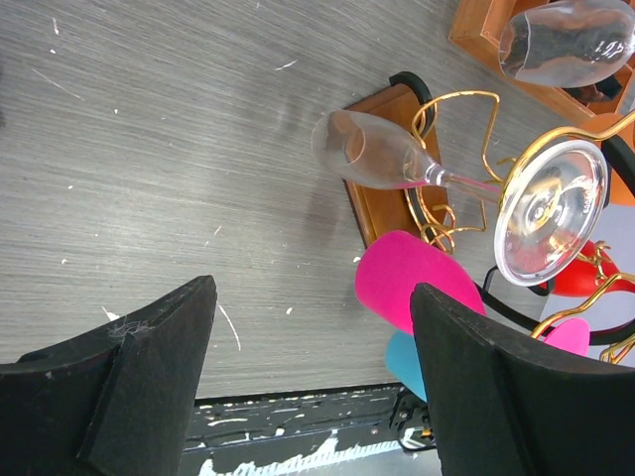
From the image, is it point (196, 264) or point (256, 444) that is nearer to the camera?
point (196, 264)

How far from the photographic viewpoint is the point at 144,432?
89 mm

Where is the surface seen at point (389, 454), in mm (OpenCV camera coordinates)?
(123, 370, 665)

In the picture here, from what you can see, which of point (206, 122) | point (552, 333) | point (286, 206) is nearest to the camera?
point (552, 333)

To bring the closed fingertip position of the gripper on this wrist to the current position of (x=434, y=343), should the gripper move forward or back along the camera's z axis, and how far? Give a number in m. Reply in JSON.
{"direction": "back", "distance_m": 0.031}

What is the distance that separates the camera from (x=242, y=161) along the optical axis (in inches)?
15.11

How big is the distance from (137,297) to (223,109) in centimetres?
19.7

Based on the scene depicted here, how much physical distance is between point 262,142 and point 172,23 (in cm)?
12.6

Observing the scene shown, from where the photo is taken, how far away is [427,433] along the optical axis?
0.690 meters

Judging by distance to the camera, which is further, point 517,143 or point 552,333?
point 517,143

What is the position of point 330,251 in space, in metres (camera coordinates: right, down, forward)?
(0.016, 0.014, 0.472)

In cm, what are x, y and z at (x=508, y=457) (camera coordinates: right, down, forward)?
(3.8, 4.3, 7.6)

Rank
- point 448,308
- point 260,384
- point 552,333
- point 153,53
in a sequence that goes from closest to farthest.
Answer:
1. point 448,308
2. point 552,333
3. point 153,53
4. point 260,384

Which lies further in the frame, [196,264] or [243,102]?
[196,264]

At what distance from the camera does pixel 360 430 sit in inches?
23.82

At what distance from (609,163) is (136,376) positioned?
11.33 inches

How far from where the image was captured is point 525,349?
3.17 inches

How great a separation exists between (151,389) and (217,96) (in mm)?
315

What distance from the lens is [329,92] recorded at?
407 millimetres

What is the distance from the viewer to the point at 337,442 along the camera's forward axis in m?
0.587

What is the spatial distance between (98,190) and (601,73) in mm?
429

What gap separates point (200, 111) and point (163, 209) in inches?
3.80

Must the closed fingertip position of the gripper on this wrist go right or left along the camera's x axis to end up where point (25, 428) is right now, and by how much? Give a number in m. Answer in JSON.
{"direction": "left", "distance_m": 0.041}

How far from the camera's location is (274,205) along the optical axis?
0.416 m

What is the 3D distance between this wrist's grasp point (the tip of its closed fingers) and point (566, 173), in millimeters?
126

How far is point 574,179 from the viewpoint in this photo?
17.9 cm

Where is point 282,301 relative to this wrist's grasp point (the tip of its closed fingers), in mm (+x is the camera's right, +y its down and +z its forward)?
(-40, 56, 310)
